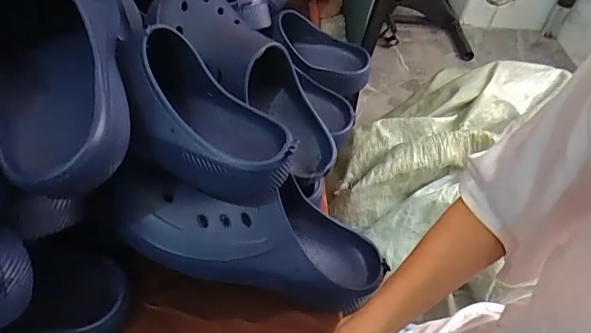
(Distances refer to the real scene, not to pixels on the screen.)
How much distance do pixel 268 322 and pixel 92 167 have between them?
24.5 centimetres

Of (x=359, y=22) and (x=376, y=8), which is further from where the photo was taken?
(x=359, y=22)

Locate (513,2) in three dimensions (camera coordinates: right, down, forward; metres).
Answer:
(0.974, -0.733, 2.013)

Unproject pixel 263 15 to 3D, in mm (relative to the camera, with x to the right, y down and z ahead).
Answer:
(-44, -209, 624)

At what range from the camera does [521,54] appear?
206.8cm

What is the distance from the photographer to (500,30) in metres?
2.064

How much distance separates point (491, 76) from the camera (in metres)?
1.037

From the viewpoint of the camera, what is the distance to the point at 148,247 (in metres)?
0.411

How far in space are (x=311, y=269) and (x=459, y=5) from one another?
2126mm

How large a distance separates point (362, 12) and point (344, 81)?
0.404m

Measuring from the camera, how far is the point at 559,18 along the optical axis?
2.028m

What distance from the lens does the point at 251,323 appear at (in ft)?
1.502

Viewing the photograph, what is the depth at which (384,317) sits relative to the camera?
1.211 feet

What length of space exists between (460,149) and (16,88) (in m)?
0.769

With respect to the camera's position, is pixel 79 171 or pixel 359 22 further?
pixel 359 22

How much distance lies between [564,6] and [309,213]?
1.997m

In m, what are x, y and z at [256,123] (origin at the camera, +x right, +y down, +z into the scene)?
(-0.036, -0.041, 0.421)

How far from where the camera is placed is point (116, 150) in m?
0.324

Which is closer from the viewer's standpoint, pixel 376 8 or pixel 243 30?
pixel 243 30

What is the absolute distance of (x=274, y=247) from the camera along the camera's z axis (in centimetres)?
42.1

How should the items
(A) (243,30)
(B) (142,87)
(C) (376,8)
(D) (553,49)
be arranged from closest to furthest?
(B) (142,87) < (A) (243,30) < (C) (376,8) < (D) (553,49)

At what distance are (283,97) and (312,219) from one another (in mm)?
146

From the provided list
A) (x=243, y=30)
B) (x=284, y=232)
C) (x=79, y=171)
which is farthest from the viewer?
(x=243, y=30)
